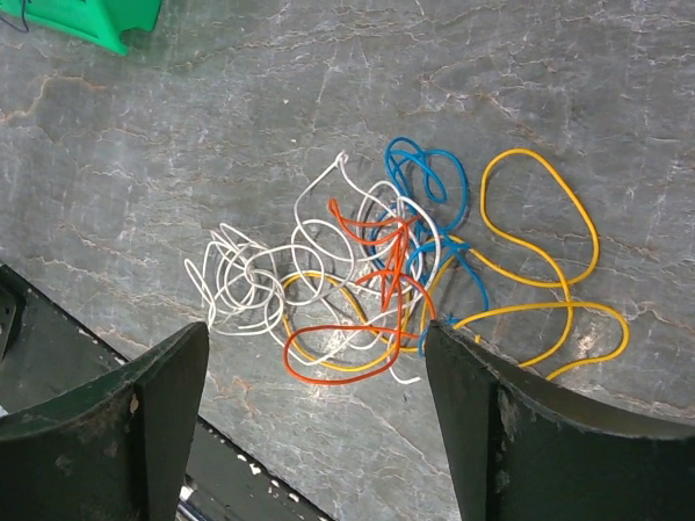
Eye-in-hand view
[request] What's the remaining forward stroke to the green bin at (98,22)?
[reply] Approximately 9.2in.
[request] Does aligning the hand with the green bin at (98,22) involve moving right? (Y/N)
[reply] N.
